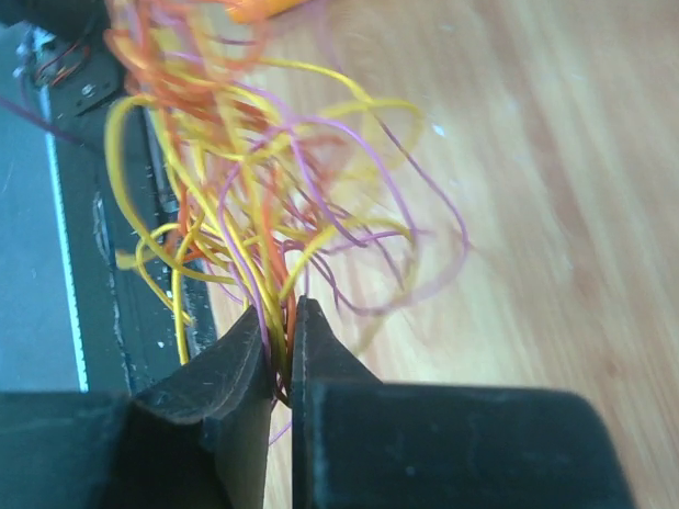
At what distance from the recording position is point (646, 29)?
28.1 centimetres

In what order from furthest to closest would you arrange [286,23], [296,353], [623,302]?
[286,23] → [623,302] → [296,353]

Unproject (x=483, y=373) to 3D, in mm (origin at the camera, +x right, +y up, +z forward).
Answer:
(88, -74, 300)

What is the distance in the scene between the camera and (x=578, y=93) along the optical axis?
0.291m

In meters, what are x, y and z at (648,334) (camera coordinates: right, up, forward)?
(0.168, -0.043, 0.270)

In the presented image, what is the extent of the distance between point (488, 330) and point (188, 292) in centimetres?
24.2

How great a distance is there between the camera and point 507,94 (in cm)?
30.7

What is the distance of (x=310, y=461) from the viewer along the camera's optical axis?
0.102 feet

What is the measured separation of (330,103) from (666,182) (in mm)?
216

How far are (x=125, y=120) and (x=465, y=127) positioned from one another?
12.29 inches

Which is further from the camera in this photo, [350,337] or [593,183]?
[350,337]

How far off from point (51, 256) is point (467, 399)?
1.714 ft

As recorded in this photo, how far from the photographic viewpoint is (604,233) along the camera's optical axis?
0.281m

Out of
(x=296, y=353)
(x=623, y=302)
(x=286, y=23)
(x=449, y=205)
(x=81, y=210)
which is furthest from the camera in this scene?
(x=81, y=210)

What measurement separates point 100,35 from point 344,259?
346 millimetres

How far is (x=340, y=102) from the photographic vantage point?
351mm

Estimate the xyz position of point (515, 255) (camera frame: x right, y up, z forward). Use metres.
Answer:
(0.107, 0.000, 0.298)

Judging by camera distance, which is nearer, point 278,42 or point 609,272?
point 609,272

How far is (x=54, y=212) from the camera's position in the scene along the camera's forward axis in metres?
0.461

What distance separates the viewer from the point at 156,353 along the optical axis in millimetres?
399

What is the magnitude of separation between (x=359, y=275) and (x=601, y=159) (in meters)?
0.163

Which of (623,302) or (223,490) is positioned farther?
(623,302)

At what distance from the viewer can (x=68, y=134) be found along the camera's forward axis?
1.508ft
